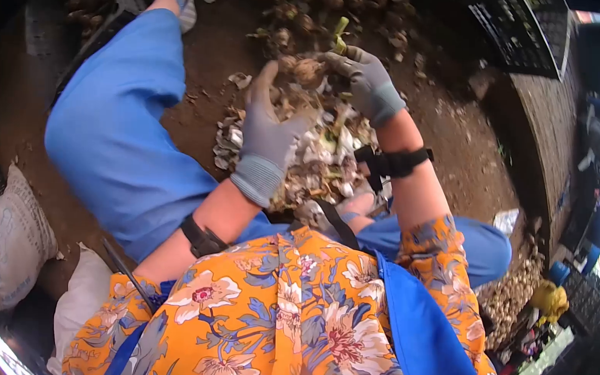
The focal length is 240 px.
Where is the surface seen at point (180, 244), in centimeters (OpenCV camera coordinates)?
(-14.4, 6.7, 25.3)

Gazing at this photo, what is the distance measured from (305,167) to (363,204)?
190 mm

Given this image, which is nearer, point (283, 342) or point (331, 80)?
point (283, 342)

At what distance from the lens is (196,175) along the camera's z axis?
0.994 ft

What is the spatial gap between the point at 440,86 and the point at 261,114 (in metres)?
0.606

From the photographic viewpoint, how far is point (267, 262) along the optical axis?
7.66 inches

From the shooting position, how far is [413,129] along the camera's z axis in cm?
28.3

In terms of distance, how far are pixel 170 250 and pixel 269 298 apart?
154 millimetres

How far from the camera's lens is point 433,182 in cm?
29.2

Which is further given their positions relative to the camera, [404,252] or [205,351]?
[404,252]

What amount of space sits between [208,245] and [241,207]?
0.060 m

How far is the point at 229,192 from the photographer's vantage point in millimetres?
257

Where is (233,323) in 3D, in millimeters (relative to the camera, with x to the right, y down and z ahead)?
(-51, 101, 150)

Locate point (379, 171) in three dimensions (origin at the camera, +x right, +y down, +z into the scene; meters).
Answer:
(0.114, -0.023, 0.329)

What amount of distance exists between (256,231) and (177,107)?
1.293 ft

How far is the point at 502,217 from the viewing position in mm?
860

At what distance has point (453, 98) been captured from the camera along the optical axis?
589 millimetres

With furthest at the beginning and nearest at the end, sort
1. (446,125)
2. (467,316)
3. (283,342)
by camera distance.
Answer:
(446,125)
(467,316)
(283,342)

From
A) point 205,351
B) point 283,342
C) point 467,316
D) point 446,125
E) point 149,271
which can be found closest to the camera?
point 205,351

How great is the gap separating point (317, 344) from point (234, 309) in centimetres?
6.8

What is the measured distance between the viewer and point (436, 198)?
0.929 ft

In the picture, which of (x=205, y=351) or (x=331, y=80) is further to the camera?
(x=331, y=80)

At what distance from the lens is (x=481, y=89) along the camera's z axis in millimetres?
536
